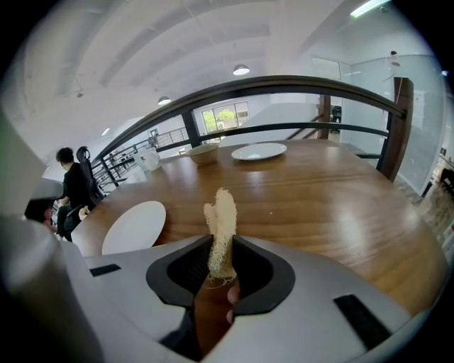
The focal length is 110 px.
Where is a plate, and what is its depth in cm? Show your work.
Position in the image: (257, 152)
Edges: (231, 155), (287, 148)
Apparent span = sqrt((287 - 231)^2 + (155 - 148)^2) = 56 px
Actual span: about 17.2 cm
Distance from the camera = focal length * actual span / apparent span = 110 * 17.2 / 56 = 33.8 cm
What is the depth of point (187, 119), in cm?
51.5
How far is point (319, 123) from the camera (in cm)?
41.0
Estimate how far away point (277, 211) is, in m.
0.143
